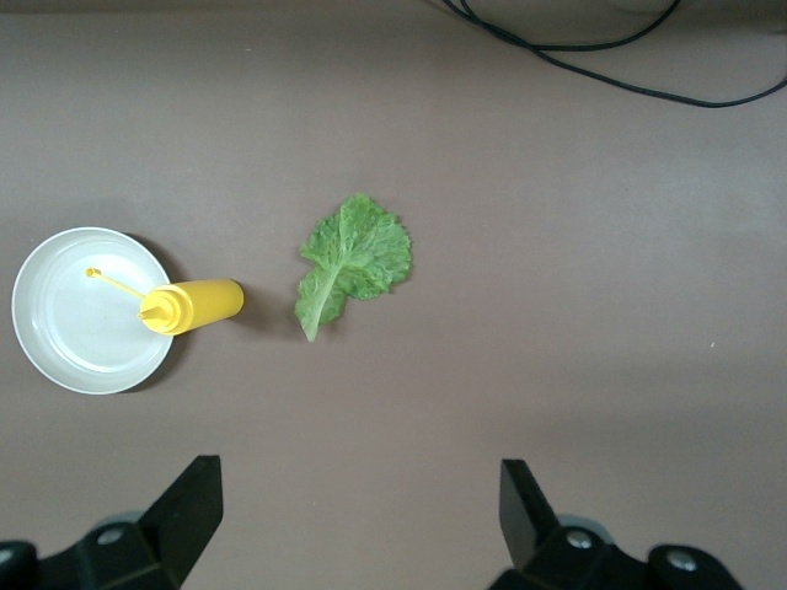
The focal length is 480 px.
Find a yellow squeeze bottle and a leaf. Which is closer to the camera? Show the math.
Yellow squeeze bottle: at (176, 307), depth ≈ 42.8 cm
Leaf: at (359, 252), depth ≈ 54.6 cm
Depths: 42.8 < 54.6
Closer to the camera: yellow squeeze bottle
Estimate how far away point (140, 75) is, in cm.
56.0
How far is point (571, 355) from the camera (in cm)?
56.2
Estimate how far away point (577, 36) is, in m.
0.536
